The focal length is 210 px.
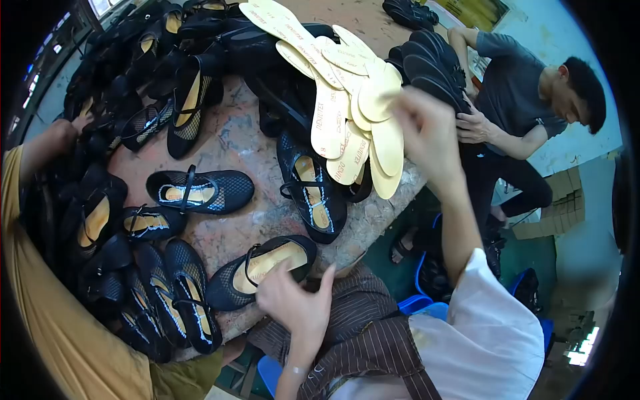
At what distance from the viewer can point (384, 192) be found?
304 millimetres

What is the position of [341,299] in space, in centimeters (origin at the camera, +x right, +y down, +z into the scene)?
(5.9, 22.0, 43.1)

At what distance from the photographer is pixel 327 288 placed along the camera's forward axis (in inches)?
11.30

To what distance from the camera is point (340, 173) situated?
0.279 metres

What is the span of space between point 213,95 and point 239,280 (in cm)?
43.0

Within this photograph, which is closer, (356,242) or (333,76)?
(333,76)

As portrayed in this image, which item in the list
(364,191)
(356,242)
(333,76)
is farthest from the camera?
(356,242)

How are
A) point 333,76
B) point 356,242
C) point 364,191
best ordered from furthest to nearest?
point 356,242 > point 364,191 > point 333,76

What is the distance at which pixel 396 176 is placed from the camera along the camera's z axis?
0.319 metres

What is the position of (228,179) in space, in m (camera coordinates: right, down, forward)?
(-0.165, -0.045, 0.365)

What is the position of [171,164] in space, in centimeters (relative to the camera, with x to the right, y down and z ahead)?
(-34.2, -9.1, 39.5)

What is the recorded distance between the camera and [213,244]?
384 mm

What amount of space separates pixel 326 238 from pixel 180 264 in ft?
0.968

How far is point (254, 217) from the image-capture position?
1.308 feet

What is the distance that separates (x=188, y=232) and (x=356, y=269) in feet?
1.318

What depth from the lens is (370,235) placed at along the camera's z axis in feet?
1.365

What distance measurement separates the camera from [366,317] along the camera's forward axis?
37.2cm

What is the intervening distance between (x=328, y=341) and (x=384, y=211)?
29.7cm

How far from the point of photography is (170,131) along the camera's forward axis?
1.237 ft

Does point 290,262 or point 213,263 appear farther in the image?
point 213,263

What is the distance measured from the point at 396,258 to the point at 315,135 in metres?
1.029

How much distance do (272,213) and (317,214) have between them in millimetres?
90

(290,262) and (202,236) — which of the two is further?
(202,236)
